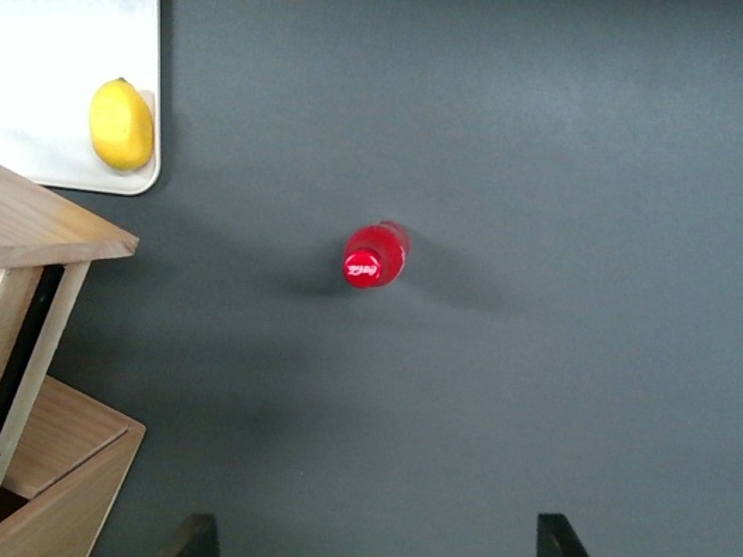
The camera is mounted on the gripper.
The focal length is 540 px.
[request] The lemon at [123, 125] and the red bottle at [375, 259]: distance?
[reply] 30.4 cm.
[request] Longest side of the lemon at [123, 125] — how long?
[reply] 8.5 cm.
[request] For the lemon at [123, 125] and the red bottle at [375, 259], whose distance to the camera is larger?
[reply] The lemon.
